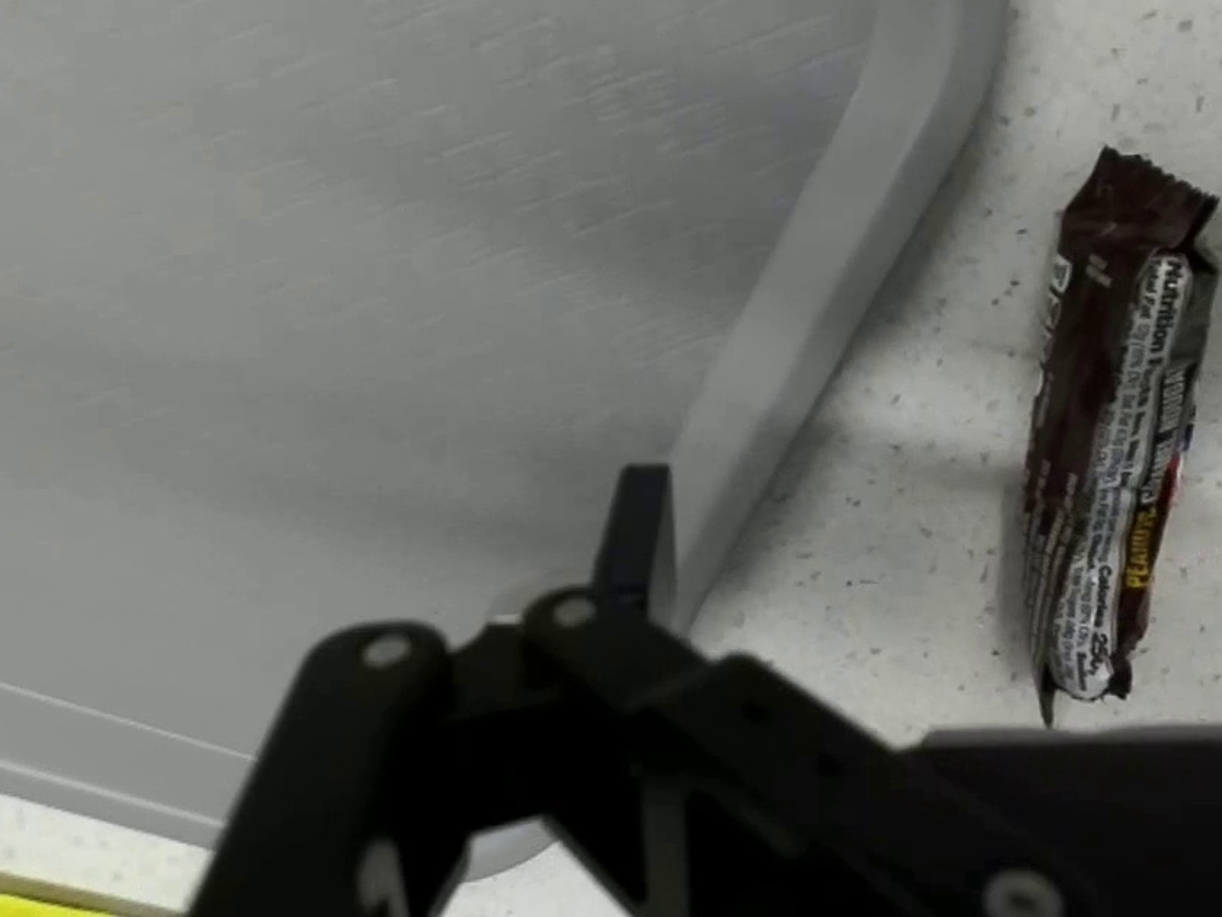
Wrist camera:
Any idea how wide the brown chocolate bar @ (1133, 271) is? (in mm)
Around 32mm.
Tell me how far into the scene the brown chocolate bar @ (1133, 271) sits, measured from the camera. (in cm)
Around 20.3cm.
